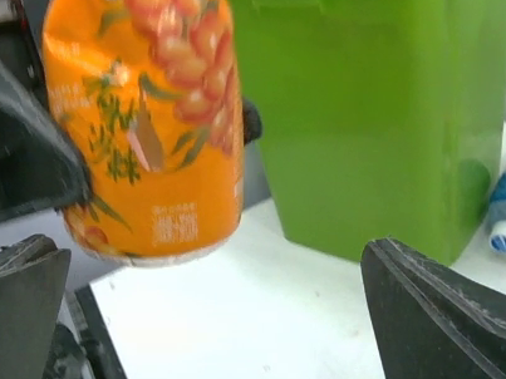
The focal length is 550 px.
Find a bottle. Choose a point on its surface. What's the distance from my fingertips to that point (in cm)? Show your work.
Where the fingertips would meet: pixel (212, 248), depth: about 14.9 cm
Bottle: pixel (139, 65), depth: about 15.2 cm
Ahead = object depth - fingertip depth = 15.2 - 14.9 = 0.3 cm
Right of the fingertips: about -2.0 cm
Down from the fingertips: about -5.0 cm
Distance = sqrt(ahead^2 + right^2 + down^2) = sqrt(0.3^2 + (-2.0)^2 + (-5.0)^2) = 5.4 cm
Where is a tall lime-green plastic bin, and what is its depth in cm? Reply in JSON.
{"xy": [373, 24], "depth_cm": 48.3}
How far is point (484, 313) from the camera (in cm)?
9.0
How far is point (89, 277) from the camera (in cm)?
82.7
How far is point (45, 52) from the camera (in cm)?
16.5
